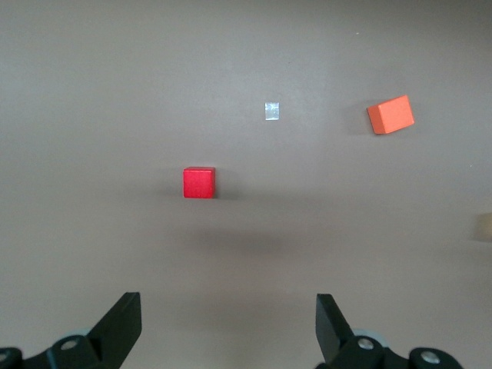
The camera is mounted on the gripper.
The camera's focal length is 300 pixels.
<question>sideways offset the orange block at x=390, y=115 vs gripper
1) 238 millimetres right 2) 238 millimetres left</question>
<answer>1</answer>
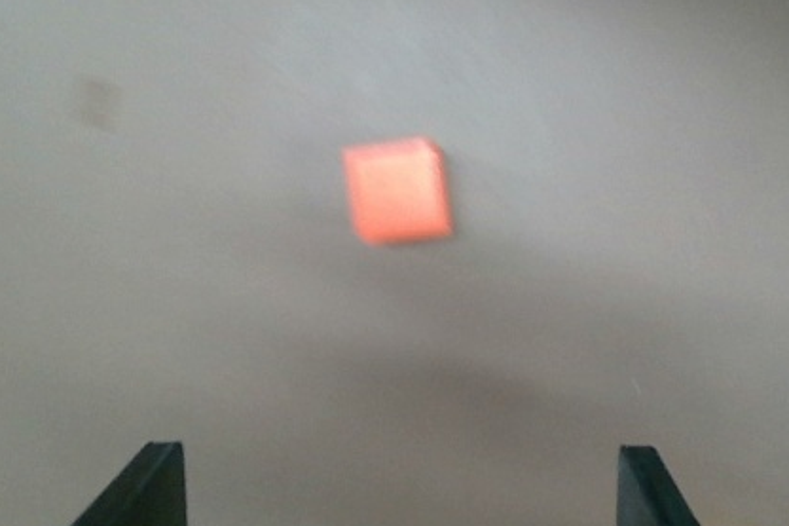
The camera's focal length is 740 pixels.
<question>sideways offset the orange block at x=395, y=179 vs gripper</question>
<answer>20 millimetres left.</answer>
